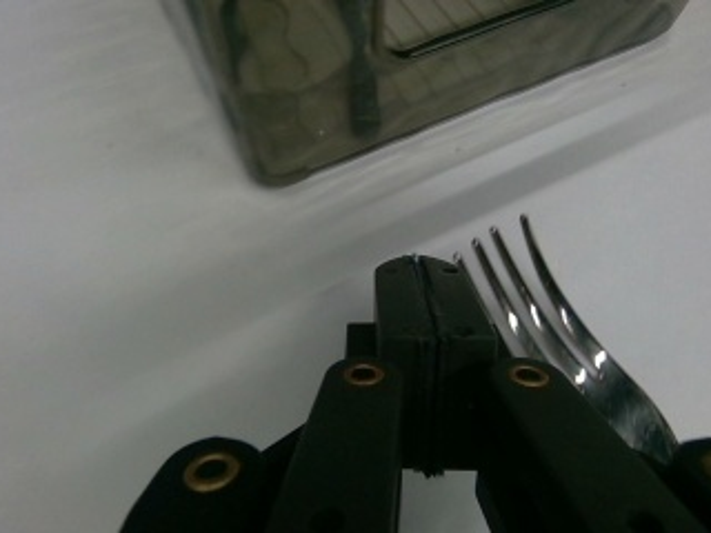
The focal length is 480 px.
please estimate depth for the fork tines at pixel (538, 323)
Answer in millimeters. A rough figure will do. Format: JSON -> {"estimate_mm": 118}
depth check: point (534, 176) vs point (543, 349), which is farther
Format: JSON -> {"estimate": "point (534, 176)"}
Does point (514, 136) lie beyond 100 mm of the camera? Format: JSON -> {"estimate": true}
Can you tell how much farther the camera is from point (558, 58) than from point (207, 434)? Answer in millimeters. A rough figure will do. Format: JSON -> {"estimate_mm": 32}
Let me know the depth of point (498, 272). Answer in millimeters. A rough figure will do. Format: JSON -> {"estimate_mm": 125}
